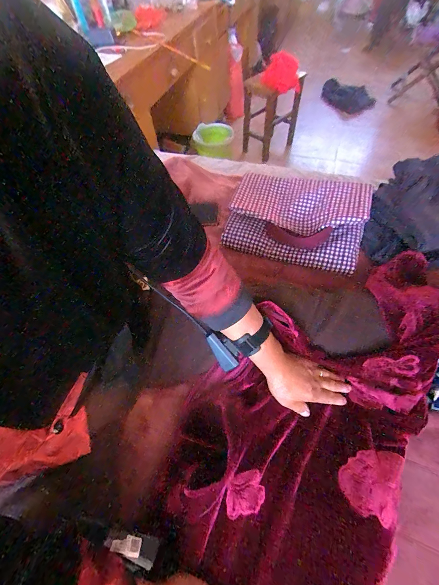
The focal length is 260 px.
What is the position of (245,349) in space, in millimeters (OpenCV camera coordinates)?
(40, 86, 396)

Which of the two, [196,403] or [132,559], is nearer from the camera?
[132,559]

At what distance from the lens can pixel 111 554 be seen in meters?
0.302

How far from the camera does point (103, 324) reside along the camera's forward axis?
36.4 centimetres

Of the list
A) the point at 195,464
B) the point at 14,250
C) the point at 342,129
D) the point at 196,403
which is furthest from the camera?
the point at 342,129

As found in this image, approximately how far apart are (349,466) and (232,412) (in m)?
0.194

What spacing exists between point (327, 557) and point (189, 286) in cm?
41.3

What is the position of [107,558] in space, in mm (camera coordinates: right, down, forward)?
(-127, 303, 298)

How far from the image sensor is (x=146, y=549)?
12.83 inches

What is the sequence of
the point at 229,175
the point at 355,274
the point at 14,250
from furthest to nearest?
1. the point at 229,175
2. the point at 355,274
3. the point at 14,250

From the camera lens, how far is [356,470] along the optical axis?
15.51 inches

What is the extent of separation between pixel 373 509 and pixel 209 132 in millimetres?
1871

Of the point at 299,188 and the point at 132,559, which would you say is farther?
the point at 299,188

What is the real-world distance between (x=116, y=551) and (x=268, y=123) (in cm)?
248.0

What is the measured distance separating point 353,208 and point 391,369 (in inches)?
14.11

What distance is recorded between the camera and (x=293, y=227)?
63.3 centimetres

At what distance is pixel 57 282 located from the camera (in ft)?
1.100

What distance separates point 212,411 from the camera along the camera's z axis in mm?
448

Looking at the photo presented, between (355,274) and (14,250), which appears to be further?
(355,274)

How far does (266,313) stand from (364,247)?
33.0cm

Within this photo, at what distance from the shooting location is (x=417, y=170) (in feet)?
2.188

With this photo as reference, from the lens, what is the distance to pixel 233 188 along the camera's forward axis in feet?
2.628

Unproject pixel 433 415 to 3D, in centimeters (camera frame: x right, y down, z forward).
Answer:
(36.7, 21.1, 44.8)
